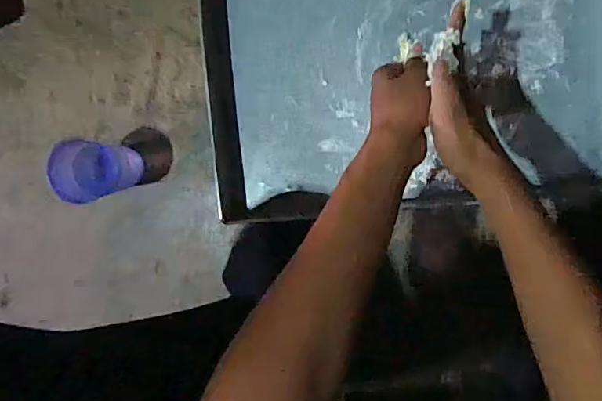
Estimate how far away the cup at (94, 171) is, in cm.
64.5
